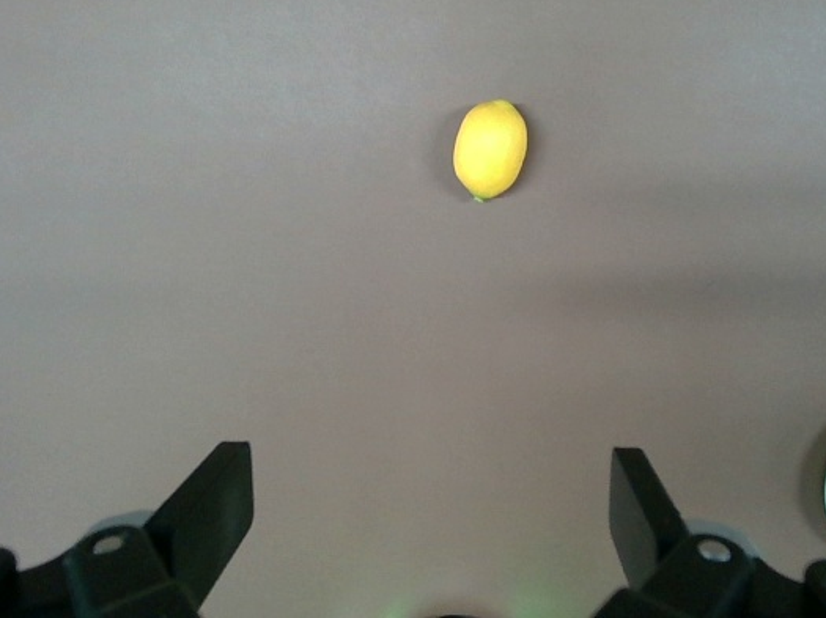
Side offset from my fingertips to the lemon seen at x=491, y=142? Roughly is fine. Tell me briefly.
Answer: Looks like 3 cm right.
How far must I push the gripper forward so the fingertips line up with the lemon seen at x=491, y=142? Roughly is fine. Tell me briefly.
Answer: Close to 37 cm.
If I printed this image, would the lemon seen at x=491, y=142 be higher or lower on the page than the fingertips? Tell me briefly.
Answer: The lemon seen at x=491, y=142 is higher in the image.
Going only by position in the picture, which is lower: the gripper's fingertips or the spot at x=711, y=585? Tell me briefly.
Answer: In the picture, the spot at x=711, y=585 appears lower than the gripper's fingertips.
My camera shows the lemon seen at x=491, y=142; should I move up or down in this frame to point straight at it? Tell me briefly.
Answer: Up in the wrist-cam view.
